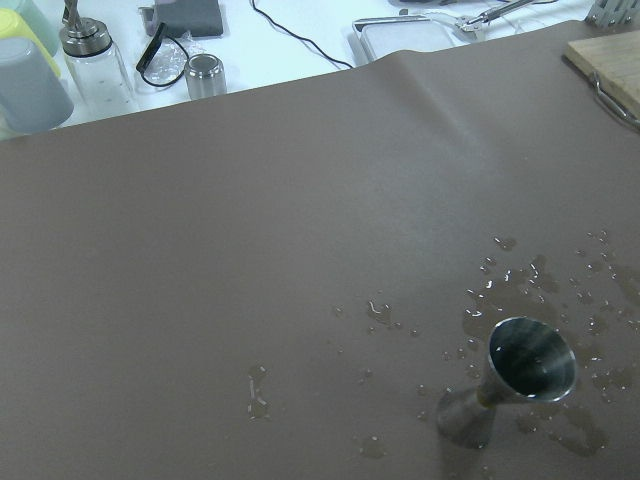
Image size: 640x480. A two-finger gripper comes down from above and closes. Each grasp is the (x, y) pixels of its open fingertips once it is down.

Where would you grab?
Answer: [[467, 329], [563, 424]]

